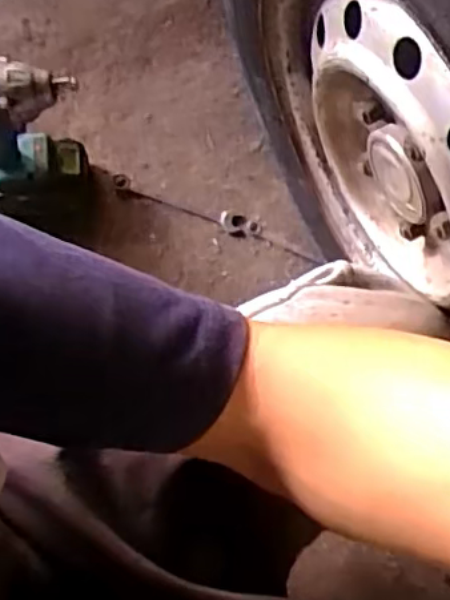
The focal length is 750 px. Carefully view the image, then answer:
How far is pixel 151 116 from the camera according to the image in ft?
3.465

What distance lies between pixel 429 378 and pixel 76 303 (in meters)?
0.128

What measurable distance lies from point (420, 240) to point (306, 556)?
0.430 metres

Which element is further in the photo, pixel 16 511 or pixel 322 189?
pixel 322 189

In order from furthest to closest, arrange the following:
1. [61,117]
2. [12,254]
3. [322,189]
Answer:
[61,117]
[322,189]
[12,254]

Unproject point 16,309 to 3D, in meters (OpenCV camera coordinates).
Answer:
(-0.070, 0.003, 0.265)

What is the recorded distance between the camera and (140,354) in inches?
11.13

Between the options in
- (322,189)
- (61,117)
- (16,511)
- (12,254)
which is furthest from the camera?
(61,117)

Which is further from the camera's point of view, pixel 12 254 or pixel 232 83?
pixel 232 83

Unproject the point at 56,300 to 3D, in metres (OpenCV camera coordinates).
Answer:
(-0.059, -0.001, 0.272)

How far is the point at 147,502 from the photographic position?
1.712 ft

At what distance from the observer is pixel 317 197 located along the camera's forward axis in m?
0.790

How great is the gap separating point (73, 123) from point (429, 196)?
620 millimetres

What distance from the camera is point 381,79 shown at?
1.634 feet

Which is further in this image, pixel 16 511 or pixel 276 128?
pixel 276 128

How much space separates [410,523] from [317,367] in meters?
0.065

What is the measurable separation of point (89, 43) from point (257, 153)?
1.044ft

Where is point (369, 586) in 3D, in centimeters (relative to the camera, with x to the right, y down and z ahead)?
(16.8, 32.8, 88.0)

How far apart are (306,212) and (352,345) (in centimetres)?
55.5

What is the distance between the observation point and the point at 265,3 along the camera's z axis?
0.632m

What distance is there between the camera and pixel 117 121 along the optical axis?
3.469 ft

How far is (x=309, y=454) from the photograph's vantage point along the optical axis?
0.279 meters

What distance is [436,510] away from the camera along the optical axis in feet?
0.795
